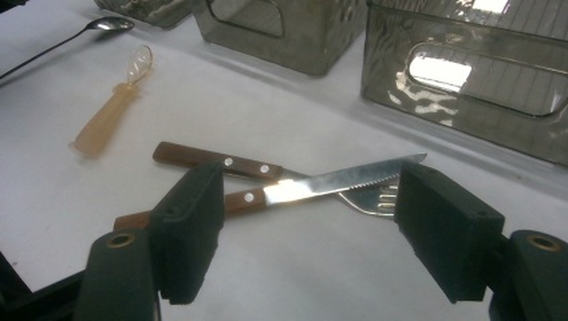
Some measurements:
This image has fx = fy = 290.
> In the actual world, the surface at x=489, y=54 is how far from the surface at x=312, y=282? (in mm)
Approximately 158 mm
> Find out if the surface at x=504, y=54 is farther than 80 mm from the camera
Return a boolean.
True
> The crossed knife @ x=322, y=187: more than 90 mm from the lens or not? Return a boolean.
True
